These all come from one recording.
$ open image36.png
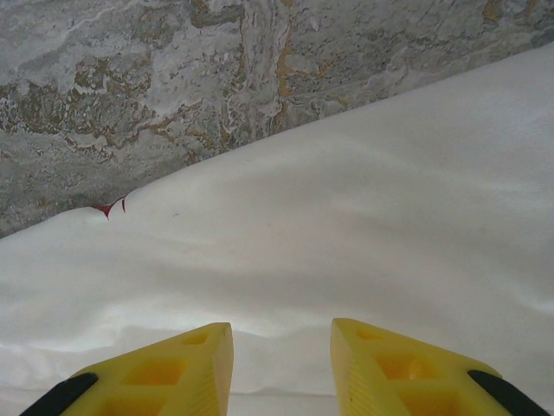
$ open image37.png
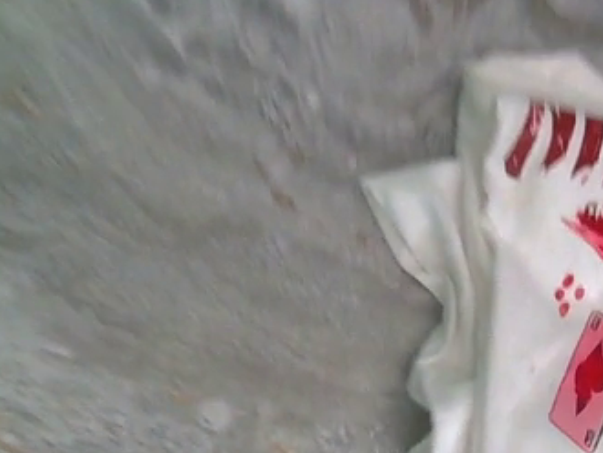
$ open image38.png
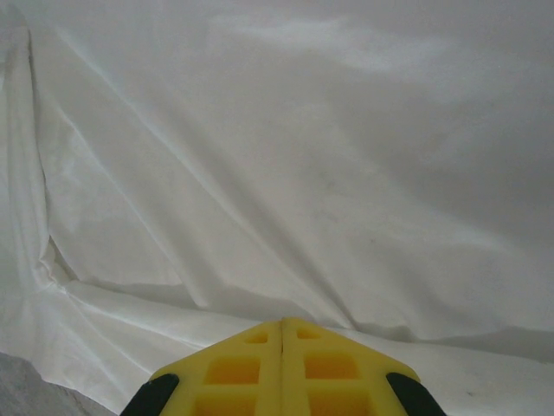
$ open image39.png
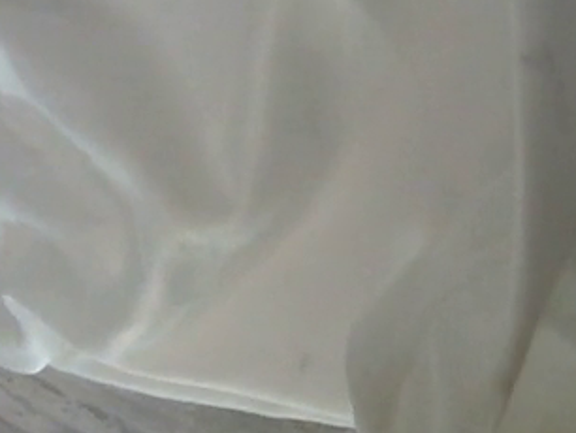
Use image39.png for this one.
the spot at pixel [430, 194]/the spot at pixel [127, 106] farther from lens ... The spot at pixel [127, 106].
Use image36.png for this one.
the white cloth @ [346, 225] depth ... 5.2 in.
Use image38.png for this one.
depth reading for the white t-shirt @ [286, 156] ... 6.1 in.
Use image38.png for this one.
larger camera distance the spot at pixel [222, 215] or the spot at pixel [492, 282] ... The spot at pixel [222, 215].
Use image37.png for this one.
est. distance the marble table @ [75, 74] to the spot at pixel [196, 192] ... 2.4 in.
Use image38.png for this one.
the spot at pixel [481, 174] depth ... 4.6 in.
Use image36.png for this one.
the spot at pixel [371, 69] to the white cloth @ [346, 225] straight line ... 2.3 in.
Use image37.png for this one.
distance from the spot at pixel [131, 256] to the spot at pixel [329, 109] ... 3.8 in.
